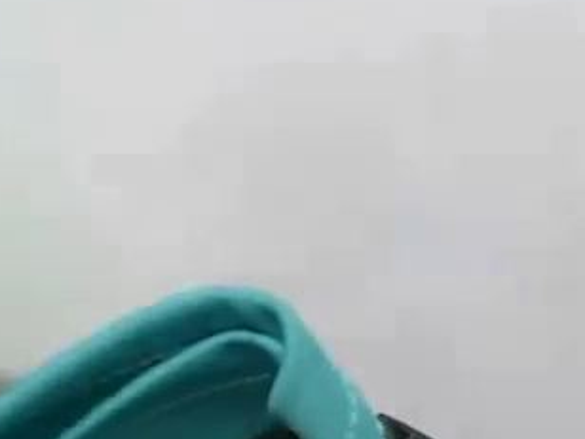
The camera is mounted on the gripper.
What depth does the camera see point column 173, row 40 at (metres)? approx. 0.517 m
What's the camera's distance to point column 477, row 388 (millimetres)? approx. 625 mm
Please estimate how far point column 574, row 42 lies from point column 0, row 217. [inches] approx. 14.6 in
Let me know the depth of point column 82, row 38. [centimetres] approx. 51.7 cm
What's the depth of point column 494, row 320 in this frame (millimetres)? approx. 598 mm
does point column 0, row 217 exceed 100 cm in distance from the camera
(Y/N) N
